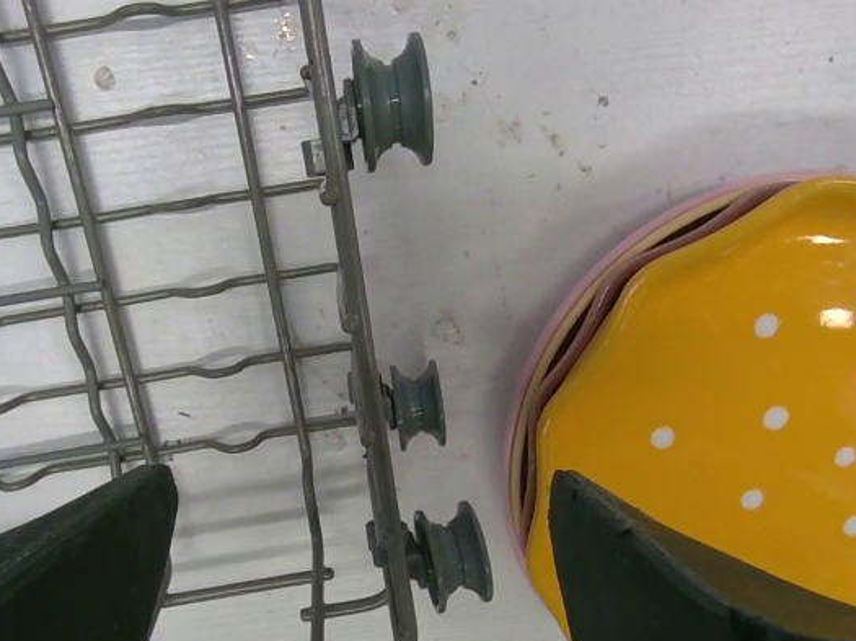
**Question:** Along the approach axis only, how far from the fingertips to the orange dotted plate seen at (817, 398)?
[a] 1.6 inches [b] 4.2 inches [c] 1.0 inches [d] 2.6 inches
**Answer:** d

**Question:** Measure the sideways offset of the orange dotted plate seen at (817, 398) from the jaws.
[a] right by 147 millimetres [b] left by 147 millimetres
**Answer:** a

